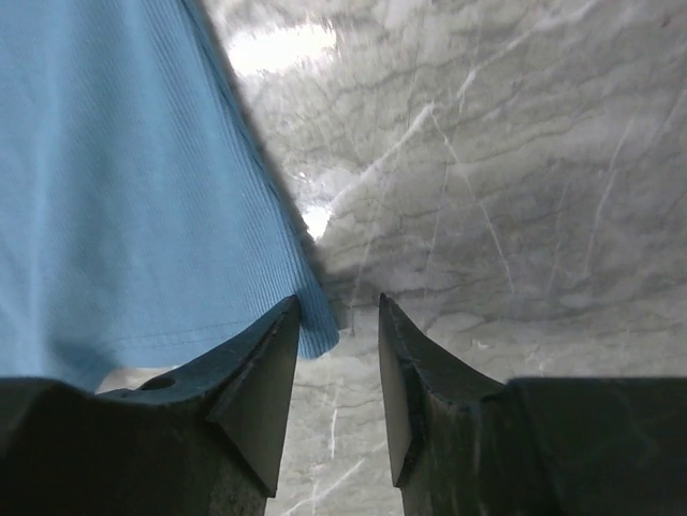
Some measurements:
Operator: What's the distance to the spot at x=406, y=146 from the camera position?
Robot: Approx. 13.3 cm
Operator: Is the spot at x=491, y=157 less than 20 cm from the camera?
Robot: Yep
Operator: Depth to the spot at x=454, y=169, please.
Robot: Approx. 13.3 cm
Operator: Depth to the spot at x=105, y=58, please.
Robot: Approx. 13.9 cm
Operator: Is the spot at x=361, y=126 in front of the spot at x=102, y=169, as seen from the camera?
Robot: Yep
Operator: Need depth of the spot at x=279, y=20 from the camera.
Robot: Approx. 12.5 cm
